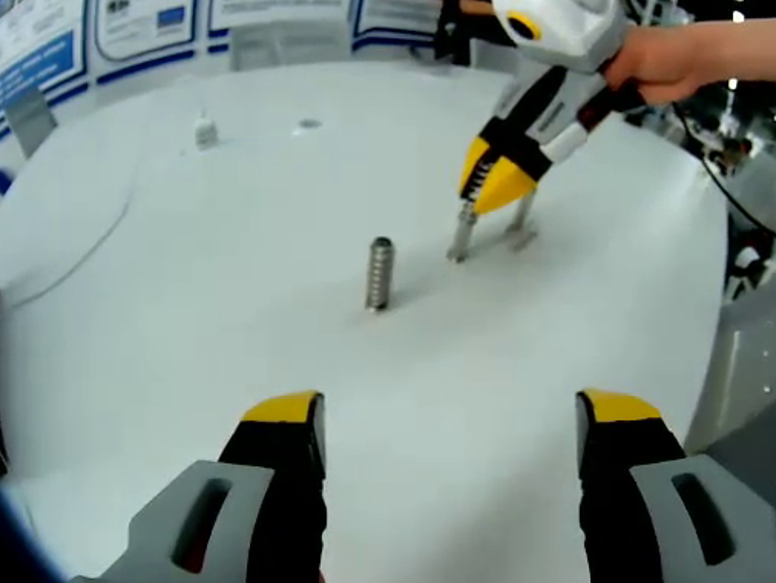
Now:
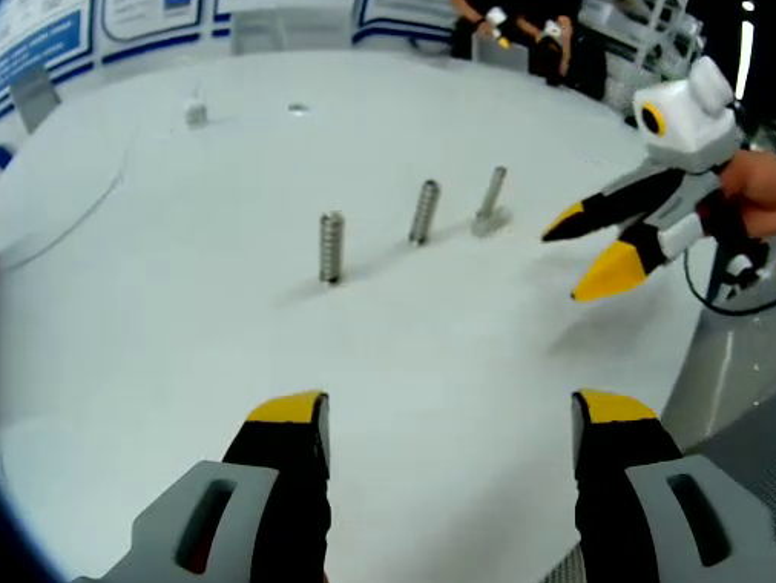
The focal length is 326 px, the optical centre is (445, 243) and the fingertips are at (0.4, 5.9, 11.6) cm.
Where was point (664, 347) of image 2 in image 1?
[686, 347]
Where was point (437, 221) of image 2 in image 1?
[474, 237]
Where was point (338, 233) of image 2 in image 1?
[388, 261]
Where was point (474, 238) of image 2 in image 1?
[510, 252]
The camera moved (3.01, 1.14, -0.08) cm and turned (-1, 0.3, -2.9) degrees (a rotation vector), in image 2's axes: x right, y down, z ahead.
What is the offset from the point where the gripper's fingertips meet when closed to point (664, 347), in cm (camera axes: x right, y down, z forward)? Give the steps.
Match in image 1: (686, 347)
Lens distortion: too large to triangulate
Estimated depth ≈ 24.8 cm
Right of the camera ≈ 20.9 cm
Down from the camera ≈ 9.9 cm
Offset = (right, down, depth) - fingertips = (20.9, 9.9, 24.8) - (0.4, 5.9, 11.6) = (20.5, 4.0, 13.2) cm
Between the fingers? no
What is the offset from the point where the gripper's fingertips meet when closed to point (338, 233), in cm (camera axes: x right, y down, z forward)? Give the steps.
Match in image 1: (388, 261)
Lens distortion: small
Corrected for the turn = (388, 261) rotated by (1, -0.3, 2.9) degrees = (386, 252)
Parallax in x = 386 - 338 = 48 px
Pixels from centre = 386 - 445 = -59 px
Depth = (focal length · move right - pixels from centre · move ahead) / parallax = (326 · 3.01 - (-59) · (-0.08)) / 48 = (981.26 - 4.72) / 48 = 976.54 / 48 = 20.3 cm
Right of the camera ≈ -7.0 cm
Down from the camera ≈ -0.6 cm
Offset = (right, down, depth) - fingertips = (-7.0, -0.6, 20.3) - (0.4, 5.9, 11.6) = (-7.4, -6.5, 8.7) cm
Between the fingers? no
